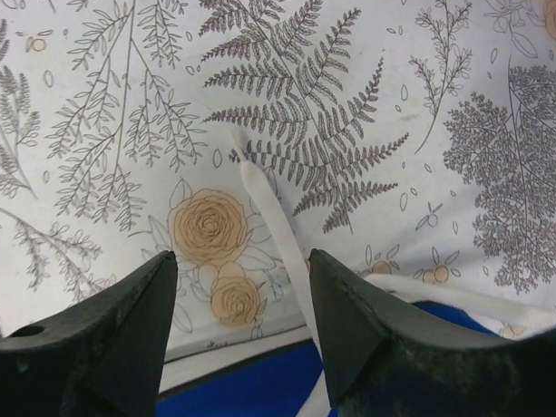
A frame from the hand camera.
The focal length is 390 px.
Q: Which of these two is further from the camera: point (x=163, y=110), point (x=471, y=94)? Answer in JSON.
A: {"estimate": "point (x=471, y=94)"}
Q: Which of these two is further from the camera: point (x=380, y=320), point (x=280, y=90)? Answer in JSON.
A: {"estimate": "point (x=280, y=90)"}
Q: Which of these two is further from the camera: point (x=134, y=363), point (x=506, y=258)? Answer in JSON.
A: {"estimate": "point (x=506, y=258)"}
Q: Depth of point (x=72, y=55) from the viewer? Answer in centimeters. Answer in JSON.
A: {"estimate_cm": 18.2}
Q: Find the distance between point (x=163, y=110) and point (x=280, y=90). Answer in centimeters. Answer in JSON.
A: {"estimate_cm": 6.1}
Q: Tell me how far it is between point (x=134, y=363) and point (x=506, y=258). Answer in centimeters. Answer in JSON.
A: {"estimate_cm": 22.5}
